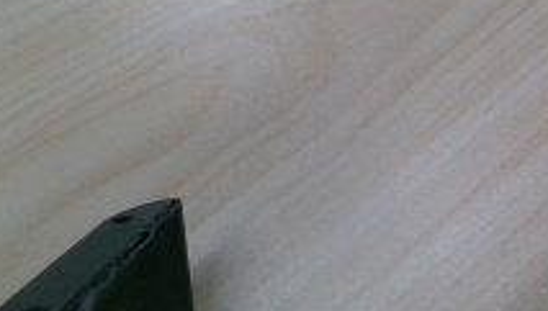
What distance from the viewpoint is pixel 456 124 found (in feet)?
0.398

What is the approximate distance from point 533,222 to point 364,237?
0.035 metres

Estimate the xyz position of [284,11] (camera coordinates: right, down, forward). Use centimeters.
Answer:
(0.3, -3.6, 14.6)

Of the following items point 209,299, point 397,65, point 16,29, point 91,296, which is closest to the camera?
point 91,296

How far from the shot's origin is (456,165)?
116 millimetres

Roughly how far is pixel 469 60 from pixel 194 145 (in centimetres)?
6.7

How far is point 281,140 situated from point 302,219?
0.020m

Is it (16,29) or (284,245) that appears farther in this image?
(16,29)

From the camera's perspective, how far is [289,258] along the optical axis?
110 mm

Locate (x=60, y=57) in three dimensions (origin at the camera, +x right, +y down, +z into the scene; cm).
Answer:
(-5.0, -2.3, 14.6)

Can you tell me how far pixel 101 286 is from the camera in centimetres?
7.1

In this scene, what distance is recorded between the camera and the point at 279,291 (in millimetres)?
107

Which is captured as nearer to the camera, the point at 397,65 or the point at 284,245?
the point at 284,245

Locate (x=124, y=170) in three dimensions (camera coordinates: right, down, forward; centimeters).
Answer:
(-3.1, 0.4, 12.6)

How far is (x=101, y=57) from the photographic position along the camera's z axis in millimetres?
144

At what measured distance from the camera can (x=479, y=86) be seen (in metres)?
0.126

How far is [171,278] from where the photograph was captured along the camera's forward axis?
0.285 ft

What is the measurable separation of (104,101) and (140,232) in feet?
0.207

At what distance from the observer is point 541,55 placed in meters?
0.128

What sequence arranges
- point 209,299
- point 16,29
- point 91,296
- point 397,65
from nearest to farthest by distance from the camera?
point 91,296, point 209,299, point 397,65, point 16,29

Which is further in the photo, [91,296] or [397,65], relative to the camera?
[397,65]

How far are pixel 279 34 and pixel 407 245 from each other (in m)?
0.063

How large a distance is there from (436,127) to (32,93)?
94 millimetres
